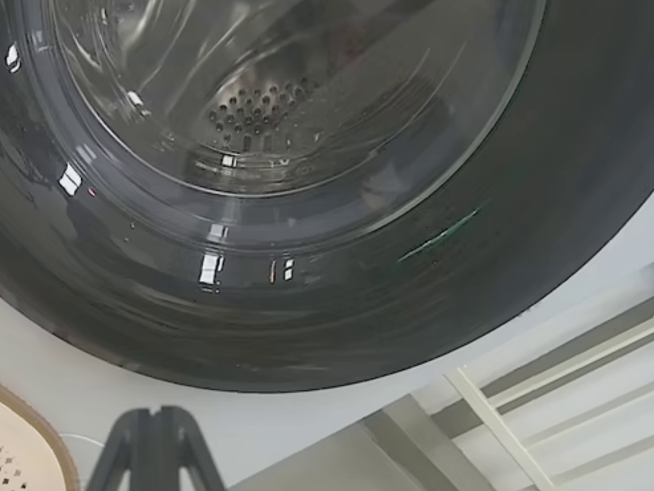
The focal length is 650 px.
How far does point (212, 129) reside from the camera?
45.6 centimetres

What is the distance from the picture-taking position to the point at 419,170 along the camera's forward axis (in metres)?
0.458

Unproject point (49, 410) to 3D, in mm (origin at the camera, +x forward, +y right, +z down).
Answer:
(521, -237, 143)

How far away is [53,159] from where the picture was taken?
16.09 inches

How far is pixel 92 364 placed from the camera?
19.71 inches

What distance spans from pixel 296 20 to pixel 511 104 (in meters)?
0.138

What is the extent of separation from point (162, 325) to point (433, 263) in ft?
0.609

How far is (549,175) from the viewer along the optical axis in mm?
433

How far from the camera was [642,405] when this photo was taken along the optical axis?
175.9 cm

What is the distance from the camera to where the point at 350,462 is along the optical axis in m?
1.376

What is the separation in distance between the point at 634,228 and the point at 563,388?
1.357 m

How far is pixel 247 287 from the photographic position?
0.463 meters

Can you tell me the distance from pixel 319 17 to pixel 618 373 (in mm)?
1527

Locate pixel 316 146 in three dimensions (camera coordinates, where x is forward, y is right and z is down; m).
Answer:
(0.467, -0.008, -0.067)

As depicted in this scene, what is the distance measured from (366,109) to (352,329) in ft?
0.483

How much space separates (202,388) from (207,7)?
0.265 meters

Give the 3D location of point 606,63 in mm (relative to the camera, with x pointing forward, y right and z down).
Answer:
(411, 148, -97)

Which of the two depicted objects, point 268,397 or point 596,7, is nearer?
point 596,7

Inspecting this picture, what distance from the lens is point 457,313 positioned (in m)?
0.462
